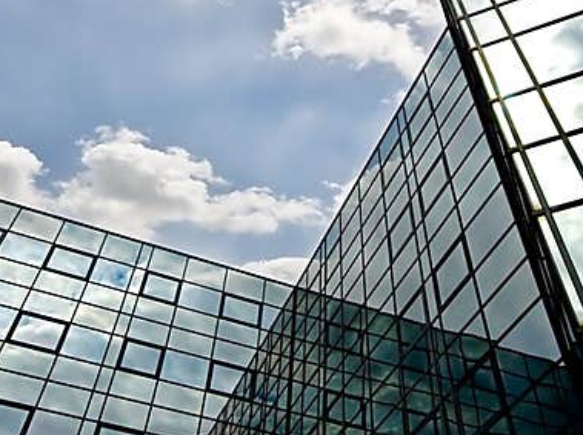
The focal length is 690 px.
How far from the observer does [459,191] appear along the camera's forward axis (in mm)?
14073

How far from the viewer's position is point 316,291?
2436cm

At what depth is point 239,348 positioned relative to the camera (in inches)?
1151

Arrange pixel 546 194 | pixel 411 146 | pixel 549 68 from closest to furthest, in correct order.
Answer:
pixel 546 194 < pixel 549 68 < pixel 411 146

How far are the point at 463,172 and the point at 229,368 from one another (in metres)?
16.9

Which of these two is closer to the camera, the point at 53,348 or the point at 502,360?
the point at 502,360

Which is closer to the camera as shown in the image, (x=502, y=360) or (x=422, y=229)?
(x=502, y=360)

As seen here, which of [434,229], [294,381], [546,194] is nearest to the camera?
[546,194]

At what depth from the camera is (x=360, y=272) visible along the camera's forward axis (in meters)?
19.6

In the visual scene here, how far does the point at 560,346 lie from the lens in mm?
8842

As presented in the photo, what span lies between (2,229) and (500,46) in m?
22.0

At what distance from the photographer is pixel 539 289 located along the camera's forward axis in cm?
988

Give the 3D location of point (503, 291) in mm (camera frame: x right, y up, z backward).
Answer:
(3417, -1180, -11009)

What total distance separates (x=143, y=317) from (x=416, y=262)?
621 inches

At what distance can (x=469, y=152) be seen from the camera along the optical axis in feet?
46.1

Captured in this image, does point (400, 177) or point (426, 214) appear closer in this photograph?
point (426, 214)

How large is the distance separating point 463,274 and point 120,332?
1776 centimetres

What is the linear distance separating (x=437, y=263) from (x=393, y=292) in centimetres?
244

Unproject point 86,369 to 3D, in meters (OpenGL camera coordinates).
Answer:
(-7.28, -5.44, -25.18)

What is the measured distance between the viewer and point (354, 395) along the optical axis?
17.6 metres

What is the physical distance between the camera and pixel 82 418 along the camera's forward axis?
2378cm

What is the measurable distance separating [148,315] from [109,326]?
1.82 metres

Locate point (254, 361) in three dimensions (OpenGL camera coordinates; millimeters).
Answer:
(-1472, -5928, -28636)
